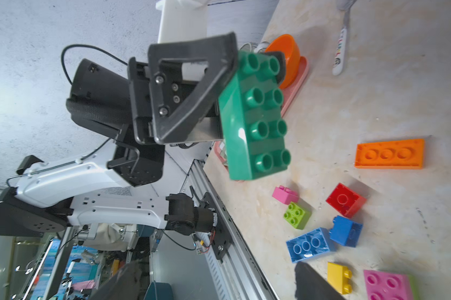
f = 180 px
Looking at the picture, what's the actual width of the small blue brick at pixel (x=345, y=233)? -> 1.4in
